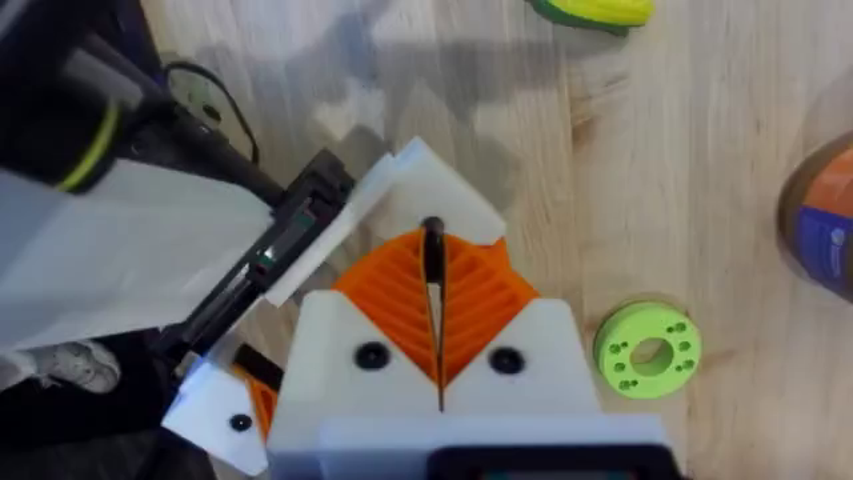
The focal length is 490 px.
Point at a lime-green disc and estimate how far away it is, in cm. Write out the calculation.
Position in the image: (647, 320)
Opposite edges: (593, 350), (700, 350)
Size in the image = 700 - 593 = 107 px
True size ~ 9.0 cm
Depth = focal length * true size / size in the image = 490 * 9.0 / 107 = 41.2 cm
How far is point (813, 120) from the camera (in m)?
0.380
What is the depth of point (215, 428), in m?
0.226
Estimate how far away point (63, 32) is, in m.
0.074
